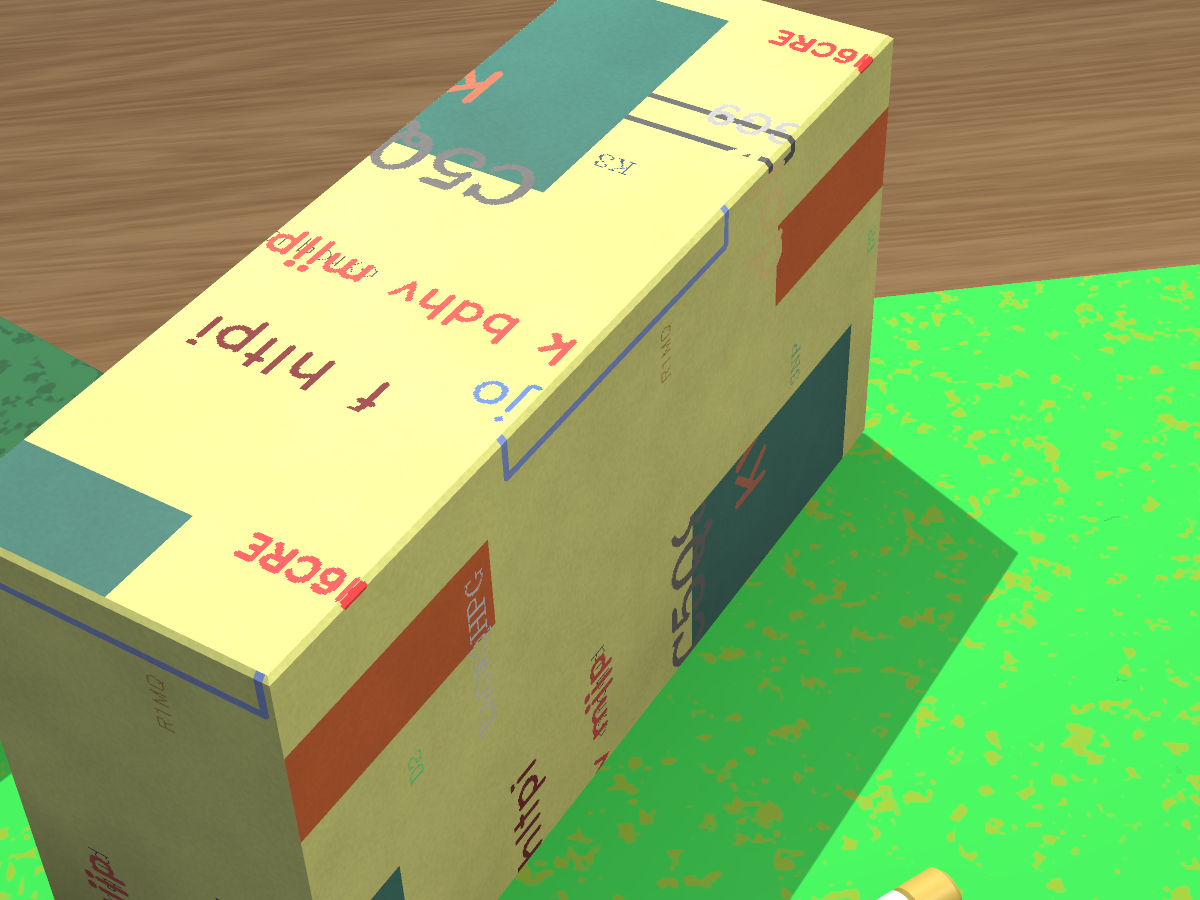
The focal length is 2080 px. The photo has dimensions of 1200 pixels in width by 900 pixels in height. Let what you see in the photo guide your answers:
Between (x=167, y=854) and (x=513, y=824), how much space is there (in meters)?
0.06

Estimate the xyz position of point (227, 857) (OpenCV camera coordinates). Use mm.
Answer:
(-53, 58, 294)

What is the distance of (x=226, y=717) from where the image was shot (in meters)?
0.27

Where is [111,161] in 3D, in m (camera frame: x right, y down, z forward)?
(-0.517, -0.305, 2.201)

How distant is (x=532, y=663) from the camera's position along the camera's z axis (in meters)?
0.33

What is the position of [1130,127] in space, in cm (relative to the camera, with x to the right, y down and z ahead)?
(55.9, -34.0, 219.4)

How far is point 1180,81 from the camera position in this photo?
7.406ft

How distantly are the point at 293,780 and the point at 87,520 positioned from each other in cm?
4.5

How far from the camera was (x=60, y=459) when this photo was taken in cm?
29.0

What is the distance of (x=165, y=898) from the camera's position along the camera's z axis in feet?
1.03

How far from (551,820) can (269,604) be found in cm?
10.2

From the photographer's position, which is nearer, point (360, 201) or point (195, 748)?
point (195, 748)

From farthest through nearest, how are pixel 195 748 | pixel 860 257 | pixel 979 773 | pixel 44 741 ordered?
pixel 860 257, pixel 979 773, pixel 44 741, pixel 195 748

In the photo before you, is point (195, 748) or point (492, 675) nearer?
point (195, 748)

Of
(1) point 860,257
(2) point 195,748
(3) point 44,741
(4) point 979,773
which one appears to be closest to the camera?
(2) point 195,748

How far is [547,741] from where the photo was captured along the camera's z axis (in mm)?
340

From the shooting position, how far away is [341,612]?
267 mm

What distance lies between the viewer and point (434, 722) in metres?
0.30

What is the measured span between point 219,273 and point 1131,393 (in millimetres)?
1691

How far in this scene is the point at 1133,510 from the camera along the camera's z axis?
411mm

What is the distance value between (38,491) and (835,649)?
16.0cm

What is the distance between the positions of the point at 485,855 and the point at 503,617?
4.7cm

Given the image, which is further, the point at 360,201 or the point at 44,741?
the point at 360,201
